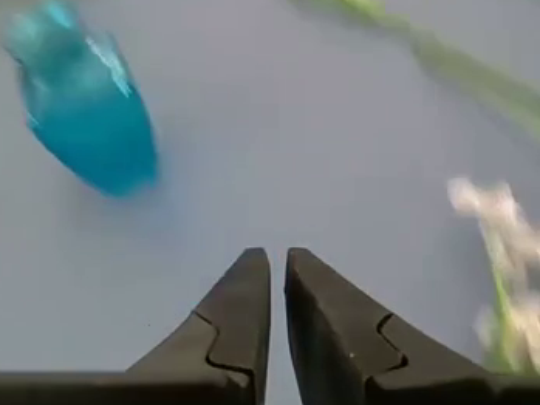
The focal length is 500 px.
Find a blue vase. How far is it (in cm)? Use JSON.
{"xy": [85, 107], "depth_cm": 28.9}
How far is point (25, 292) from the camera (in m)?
0.328
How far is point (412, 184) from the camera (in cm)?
31.4
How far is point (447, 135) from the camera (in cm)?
33.0
